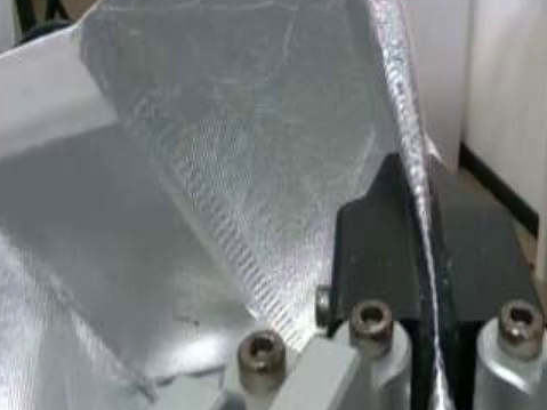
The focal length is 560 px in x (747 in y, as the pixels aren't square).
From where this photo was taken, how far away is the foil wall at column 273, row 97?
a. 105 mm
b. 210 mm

b

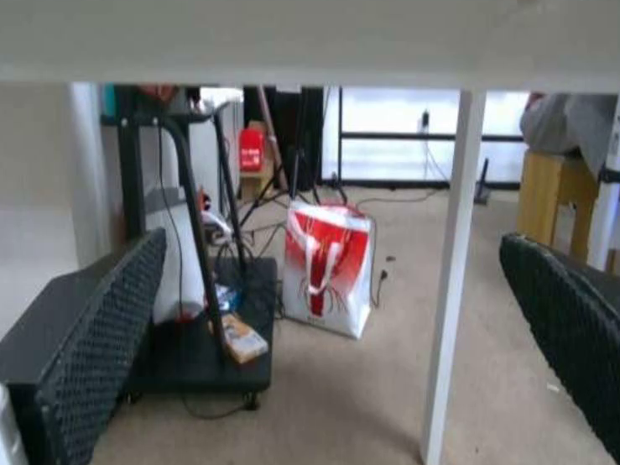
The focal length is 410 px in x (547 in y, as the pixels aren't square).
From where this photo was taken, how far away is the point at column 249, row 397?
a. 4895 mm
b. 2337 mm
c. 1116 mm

c

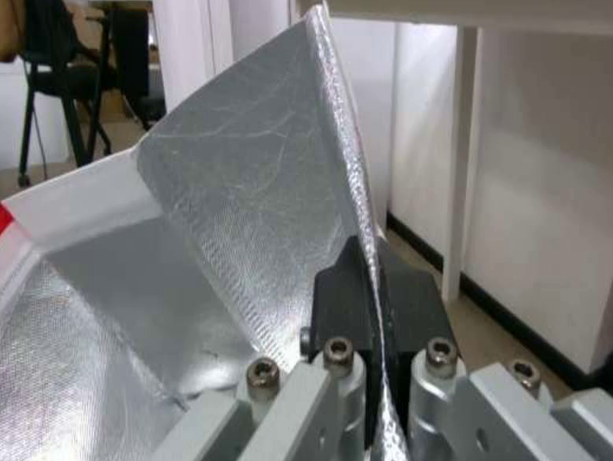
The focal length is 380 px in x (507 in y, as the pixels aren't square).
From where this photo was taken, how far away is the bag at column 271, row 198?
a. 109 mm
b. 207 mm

b

